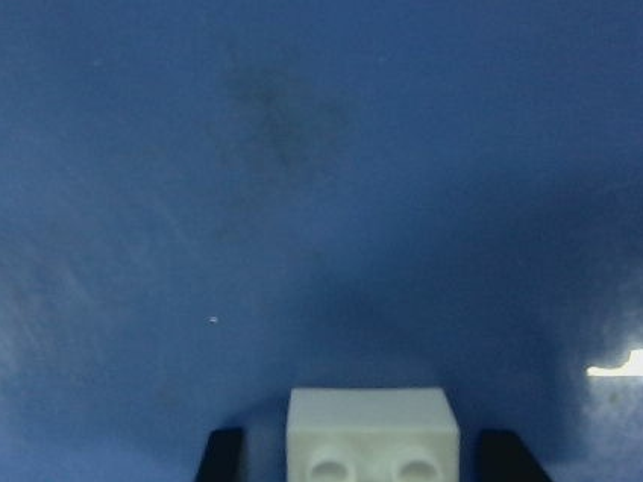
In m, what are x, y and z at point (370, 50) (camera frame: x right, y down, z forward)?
(0.010, -0.039, 0.143)

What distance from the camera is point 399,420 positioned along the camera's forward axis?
0.14m

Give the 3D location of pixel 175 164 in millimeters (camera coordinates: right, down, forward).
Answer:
(-31, -16, 148)

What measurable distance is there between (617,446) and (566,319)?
31 millimetres

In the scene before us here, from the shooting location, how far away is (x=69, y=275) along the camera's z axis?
6.03 inches

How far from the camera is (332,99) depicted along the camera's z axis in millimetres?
145

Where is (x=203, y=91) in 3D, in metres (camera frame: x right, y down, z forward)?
(-0.025, -0.031, 0.145)

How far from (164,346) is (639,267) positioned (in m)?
0.10

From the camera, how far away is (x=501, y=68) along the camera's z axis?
14.3cm

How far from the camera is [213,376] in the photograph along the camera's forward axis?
15.6cm

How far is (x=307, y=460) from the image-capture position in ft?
0.46

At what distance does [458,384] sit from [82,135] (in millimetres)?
97

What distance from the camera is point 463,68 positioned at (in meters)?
0.14

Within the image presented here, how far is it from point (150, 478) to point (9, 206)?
0.223ft

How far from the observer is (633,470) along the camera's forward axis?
0.516 feet

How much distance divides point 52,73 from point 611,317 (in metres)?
0.13

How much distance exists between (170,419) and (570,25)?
0.393 ft

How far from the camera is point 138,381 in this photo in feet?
0.52
